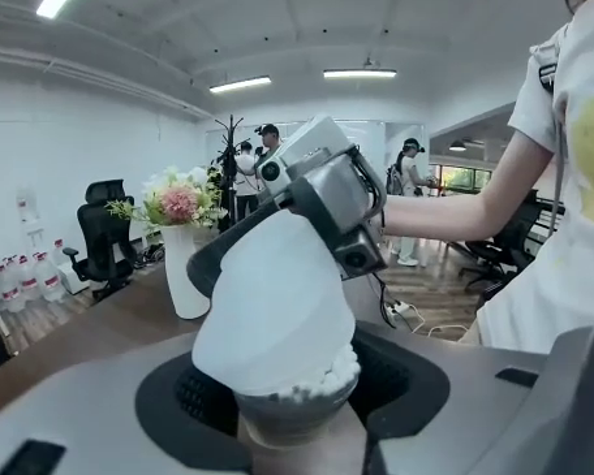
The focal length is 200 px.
- How far is the spot at (x=153, y=109) from me, looking through this camera?
[A] 563 centimeters [B] 289 centimeters [C] 1094 centimeters
- B
- Which of the spot at (x=446, y=126) and the spot at (x=120, y=128) is at the greater distance from the camera?
[A] the spot at (x=120, y=128) [B] the spot at (x=446, y=126)
- B
- Which has the lower depth value, the spot at (x=375, y=145) or the spot at (x=155, y=133)?
[A] the spot at (x=155, y=133) [B] the spot at (x=375, y=145)
- A
- Report the depth value at the spot at (x=261, y=61).
[A] 842 centimeters [B] 323 centimeters [C] 522 centimeters
- B
- Checking: how far is the spot at (x=339, y=47) from my camera right now?
[A] 155 centimeters [B] 50 centimeters [C] 88 centimeters [D] 273 centimeters
- D
